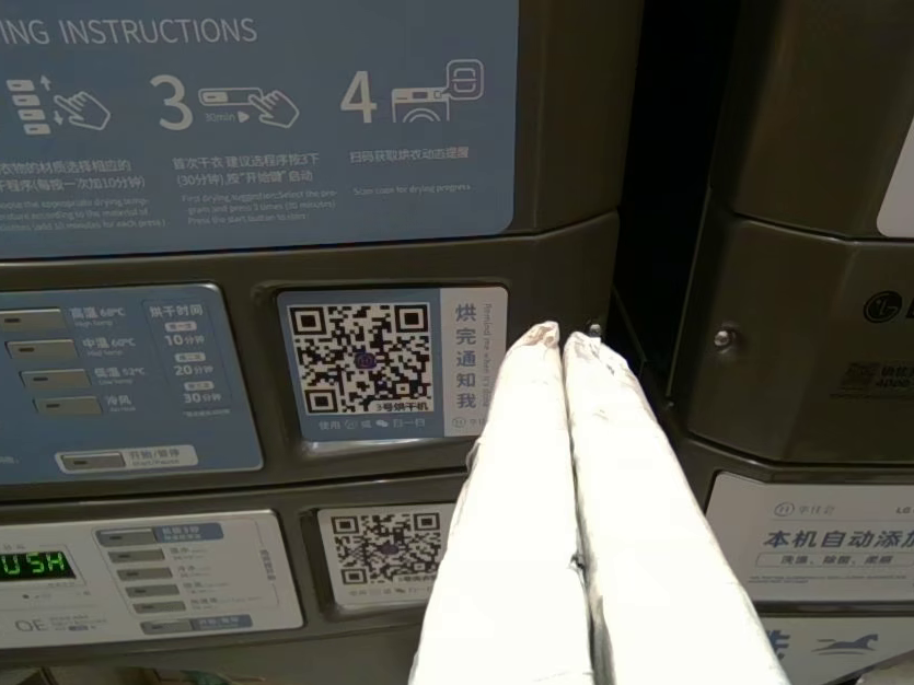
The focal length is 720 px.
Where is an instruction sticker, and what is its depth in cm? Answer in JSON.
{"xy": [828, 543], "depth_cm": 42.7}
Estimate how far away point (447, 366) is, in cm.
33.6
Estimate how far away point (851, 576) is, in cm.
44.6
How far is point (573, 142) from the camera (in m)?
0.284
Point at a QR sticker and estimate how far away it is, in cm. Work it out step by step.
Position in the image: (360, 343)
Opposite edges: (297, 360), (432, 357)
Apparent size = √((432 − 297)² + (360 − 357)²) = 135 px
Real size ≈ 6.1 cm
Distance = focal length × real size ÷ apparent size = 720 × 6.1 ÷ 135 = 32.5 cm
